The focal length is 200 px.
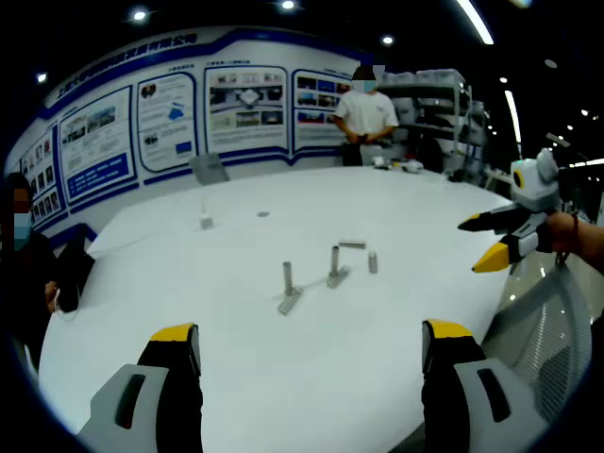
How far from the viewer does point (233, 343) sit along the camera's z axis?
21.7 centimetres

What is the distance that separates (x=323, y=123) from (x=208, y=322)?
103.36 inches

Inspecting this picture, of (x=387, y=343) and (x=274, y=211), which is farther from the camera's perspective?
(x=274, y=211)

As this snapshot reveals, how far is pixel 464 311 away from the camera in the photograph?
23.3 centimetres

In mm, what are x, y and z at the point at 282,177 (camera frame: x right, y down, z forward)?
(-131, -289, 1056)

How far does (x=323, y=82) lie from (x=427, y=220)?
2.42 m

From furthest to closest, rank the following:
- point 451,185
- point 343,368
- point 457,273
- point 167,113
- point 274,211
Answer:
point 167,113 → point 451,185 → point 274,211 → point 457,273 → point 343,368

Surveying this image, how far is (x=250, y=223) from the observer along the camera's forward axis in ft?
1.77

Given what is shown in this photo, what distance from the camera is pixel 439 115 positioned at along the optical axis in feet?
8.90

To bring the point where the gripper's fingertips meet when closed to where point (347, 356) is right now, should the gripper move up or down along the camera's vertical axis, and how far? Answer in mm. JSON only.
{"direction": "down", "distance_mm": 92}

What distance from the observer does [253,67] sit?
1610 millimetres

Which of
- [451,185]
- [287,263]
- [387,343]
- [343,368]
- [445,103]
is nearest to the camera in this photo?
[343,368]

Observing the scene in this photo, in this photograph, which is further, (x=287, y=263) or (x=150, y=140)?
(x=150, y=140)

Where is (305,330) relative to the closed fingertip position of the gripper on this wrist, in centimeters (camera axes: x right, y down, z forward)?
(-0.5, 7.4, 12.6)

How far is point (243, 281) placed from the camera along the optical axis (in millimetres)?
328

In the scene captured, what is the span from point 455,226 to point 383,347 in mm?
513

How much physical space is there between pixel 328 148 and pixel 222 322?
266.0 centimetres

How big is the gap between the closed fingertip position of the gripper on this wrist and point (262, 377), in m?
0.14

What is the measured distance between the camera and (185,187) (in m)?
1.88

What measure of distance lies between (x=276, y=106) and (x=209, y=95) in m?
0.78

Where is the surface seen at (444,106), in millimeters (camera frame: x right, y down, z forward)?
(2524, -2283, 2458)

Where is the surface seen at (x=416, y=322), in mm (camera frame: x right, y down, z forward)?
(159, 132, 237)

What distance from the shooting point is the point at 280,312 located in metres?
0.27

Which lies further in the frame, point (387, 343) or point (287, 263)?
point (287, 263)

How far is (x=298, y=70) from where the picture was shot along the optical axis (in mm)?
1850

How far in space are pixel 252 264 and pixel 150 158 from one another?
82.59 inches

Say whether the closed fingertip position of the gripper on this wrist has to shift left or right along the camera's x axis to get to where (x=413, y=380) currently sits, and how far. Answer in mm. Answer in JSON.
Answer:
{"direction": "right", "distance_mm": 121}
